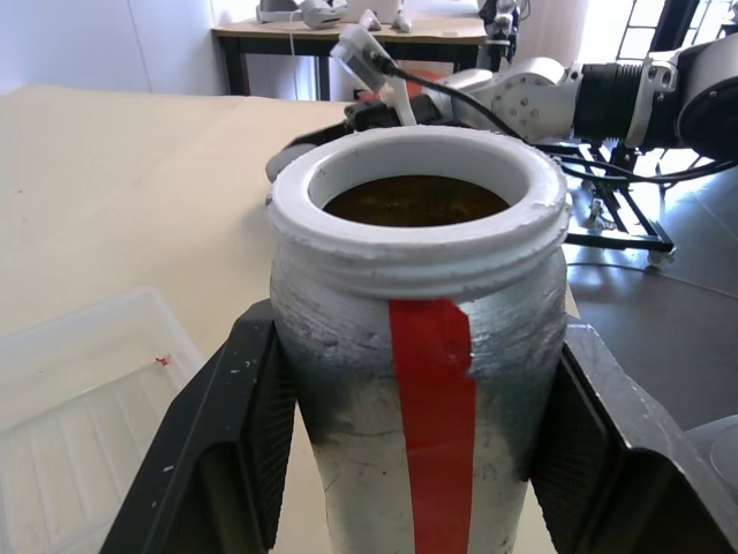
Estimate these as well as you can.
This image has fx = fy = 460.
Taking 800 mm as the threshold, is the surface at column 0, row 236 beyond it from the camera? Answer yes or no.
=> No
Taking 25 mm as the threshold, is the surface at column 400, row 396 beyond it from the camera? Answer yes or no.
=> Yes
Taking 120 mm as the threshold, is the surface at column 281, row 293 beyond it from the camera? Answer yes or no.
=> No
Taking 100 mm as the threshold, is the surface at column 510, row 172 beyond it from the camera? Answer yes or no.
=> No
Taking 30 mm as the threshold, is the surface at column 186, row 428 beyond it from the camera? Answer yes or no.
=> Yes
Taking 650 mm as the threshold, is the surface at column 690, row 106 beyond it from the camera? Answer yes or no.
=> No
